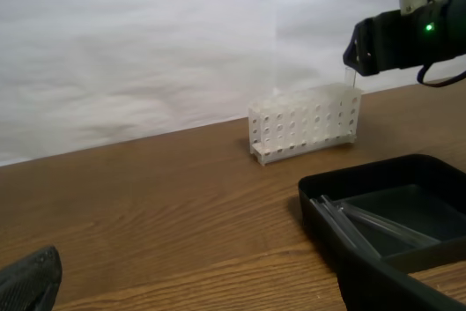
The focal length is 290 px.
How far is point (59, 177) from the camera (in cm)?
53.3
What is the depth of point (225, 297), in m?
0.278
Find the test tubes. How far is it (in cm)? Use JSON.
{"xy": [376, 222], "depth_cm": 33.0}
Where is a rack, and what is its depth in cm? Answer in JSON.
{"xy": [305, 123], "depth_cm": 46.5}
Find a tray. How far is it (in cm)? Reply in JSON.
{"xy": [319, 190], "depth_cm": 36.1}
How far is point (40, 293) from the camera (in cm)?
8.8
